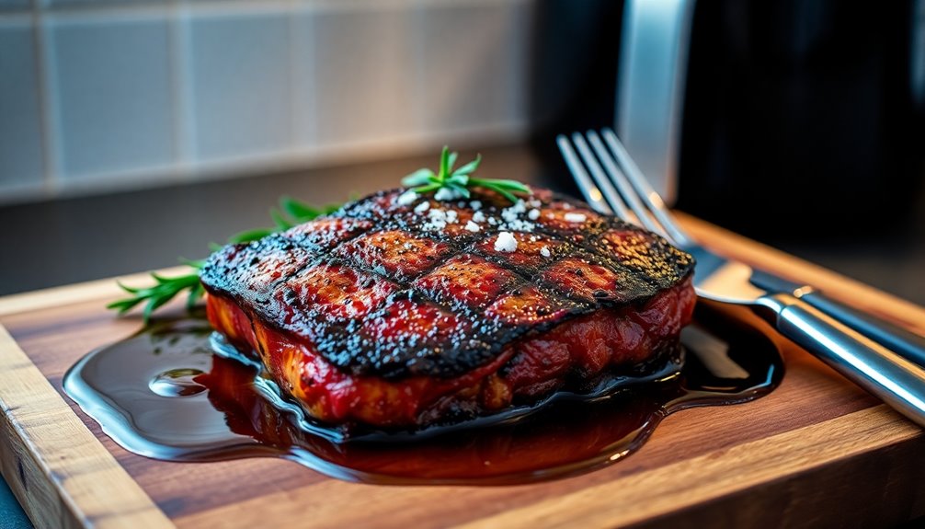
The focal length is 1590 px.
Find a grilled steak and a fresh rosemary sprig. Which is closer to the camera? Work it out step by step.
Grilled steak: at (450, 304), depth ≈ 40.3 cm
Fresh rosemary sprig: at (191, 280), depth ≈ 48.7 cm
Comparison: 40.3 < 48.7
Closer: grilled steak
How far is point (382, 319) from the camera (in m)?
0.398
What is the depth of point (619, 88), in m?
0.602
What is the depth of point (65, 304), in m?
0.481
